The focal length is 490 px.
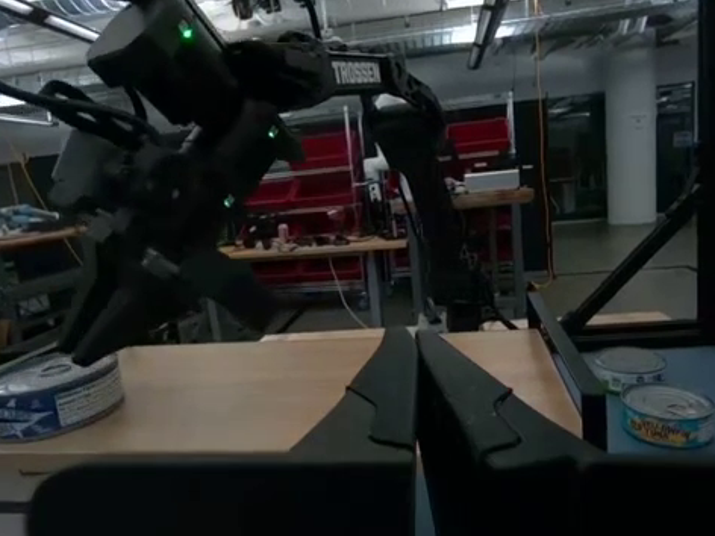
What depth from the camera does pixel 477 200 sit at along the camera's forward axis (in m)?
2.527

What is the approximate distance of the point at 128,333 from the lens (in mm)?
316

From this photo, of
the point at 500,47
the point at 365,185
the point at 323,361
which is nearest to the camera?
the point at 323,361

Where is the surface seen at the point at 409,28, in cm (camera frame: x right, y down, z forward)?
(48.5, -221.5, 450.5)

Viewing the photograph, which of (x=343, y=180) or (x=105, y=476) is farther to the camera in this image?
(x=343, y=180)

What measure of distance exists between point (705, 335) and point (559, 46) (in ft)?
15.599

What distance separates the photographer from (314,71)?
0.383 metres

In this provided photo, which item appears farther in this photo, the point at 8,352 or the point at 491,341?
the point at 8,352

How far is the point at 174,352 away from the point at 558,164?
16.211 feet

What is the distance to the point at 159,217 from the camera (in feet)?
1.016

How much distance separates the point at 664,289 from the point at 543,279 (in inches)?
32.76

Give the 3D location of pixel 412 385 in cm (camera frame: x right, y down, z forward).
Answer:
(0.9, 1.8, 7.7)

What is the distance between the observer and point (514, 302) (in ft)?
10.301

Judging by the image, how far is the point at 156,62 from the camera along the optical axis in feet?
0.954

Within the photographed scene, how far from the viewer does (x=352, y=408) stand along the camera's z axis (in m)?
0.070

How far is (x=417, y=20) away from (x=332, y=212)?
2407mm

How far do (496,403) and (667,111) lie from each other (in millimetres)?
5722

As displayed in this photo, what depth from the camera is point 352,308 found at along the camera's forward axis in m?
3.545

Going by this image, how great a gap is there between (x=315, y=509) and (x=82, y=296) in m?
0.329

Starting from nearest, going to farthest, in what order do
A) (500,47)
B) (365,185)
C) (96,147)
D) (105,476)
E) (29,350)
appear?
(105,476)
(96,147)
(29,350)
(365,185)
(500,47)

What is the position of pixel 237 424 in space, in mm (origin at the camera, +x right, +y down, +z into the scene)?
(-72, 95, 298)

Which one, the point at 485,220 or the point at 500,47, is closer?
the point at 485,220

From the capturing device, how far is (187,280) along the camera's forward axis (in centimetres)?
29.4
